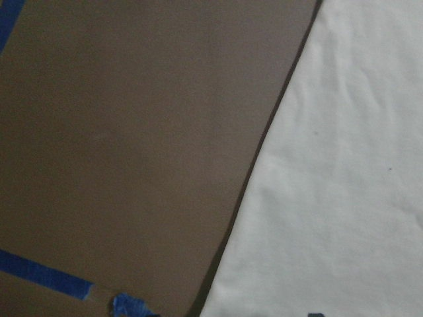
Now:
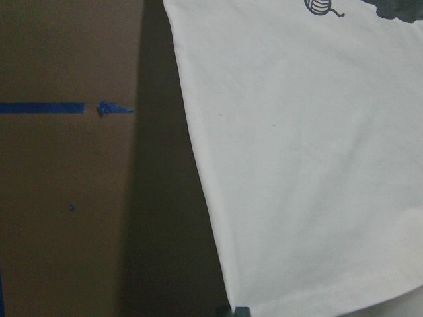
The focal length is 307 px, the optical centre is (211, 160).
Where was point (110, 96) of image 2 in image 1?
[140, 287]
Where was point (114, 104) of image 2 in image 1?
[141, 302]
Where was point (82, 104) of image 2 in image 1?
[89, 284]
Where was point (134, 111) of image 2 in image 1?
out of view
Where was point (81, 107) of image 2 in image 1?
[84, 289]
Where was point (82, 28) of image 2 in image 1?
[145, 162]
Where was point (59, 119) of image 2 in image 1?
[38, 296]
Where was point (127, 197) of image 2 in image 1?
out of view
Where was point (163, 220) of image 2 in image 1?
out of view
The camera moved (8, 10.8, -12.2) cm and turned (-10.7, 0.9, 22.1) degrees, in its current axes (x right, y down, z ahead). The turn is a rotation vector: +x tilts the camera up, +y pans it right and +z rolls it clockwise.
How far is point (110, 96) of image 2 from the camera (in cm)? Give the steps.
Match in image 1: (140, 287)
Lens distortion: small
Without the rotation = (140, 287) rotated by (10.7, -0.9, -22.1) degrees = (179, 242)
Disparity in y = 242 - 96 = 146 px
Pixels from centre = 242 - 160 = 82 px
Depth = (focal length * move down - pixels from centre * move ahead) / disparity = (307 * 10.8 - 82 * (-12.2)) / 146 = (3315.6 - (-1000.4)) / 146 = 4316 / 146 = 29.6 cm
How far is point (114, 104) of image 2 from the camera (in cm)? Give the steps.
Match in image 1: (141, 302)
Lens distortion: small
Without the rotation = (141, 302) rotated by (10.7, -0.9, -22.1) degrees = (185, 254)
Disparity in y = 254 - 104 = 150 px
Pixels from centre = 254 - 160 = 94 px
Depth = (focal length * move down - pixels from centre * move ahead) / disparity = (307 * 10.8 - 94 * (-12.2)) / 150 = (3315.6 - (-1146.8)) / 150 = 4462.4 / 150 = 29.7 cm
